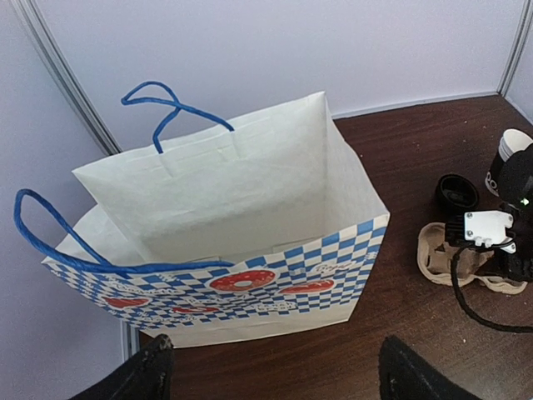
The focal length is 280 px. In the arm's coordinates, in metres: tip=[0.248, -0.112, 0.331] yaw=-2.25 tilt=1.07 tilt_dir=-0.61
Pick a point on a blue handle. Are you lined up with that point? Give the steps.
Blue handle: at (198, 112)
Spot straight below the gripper: (303, 379)
Error right in the picture ≈ -0.068 m
Error up in the picture ≈ 0.183 m
Picture right, in the arm's axes = (cos(yaw), sin(yaw)) = (cos(-2.25), sin(-2.25)) = (-0.628, -0.778)
Picture up, in the arm's axes = (-sin(yaw), cos(yaw)) = (0.778, -0.628)
Move = error right × picture right + error up × picture up = -0.068 × (-0.628, -0.778) + 0.183 × (0.778, -0.628) = (0.185, -0.062) m
Goal = tip + move = (0.248, -0.112) + (0.185, -0.062) = (0.433, -0.174) m
Distance to move = √(0.185² + (-0.062)²) = 0.195 m
Lined up (within 0.02 m)? 0.195 ≥ 0.02, so no
